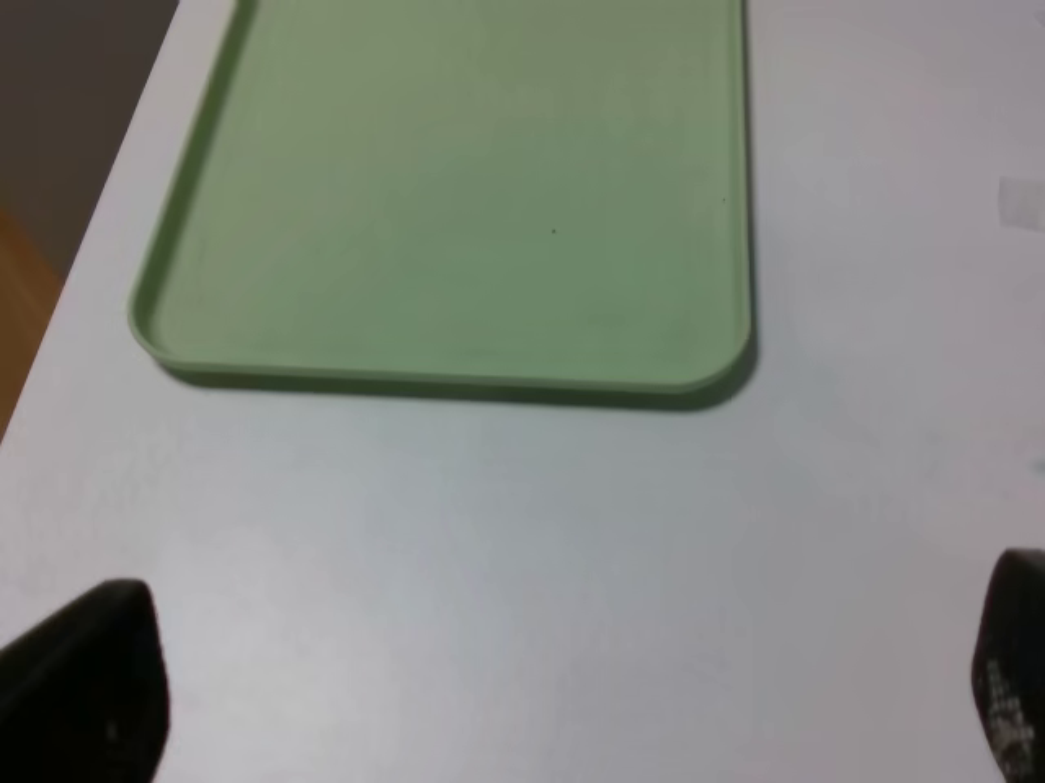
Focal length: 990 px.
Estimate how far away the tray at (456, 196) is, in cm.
45.1
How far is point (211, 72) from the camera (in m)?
0.506
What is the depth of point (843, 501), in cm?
37.7
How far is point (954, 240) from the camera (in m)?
0.438
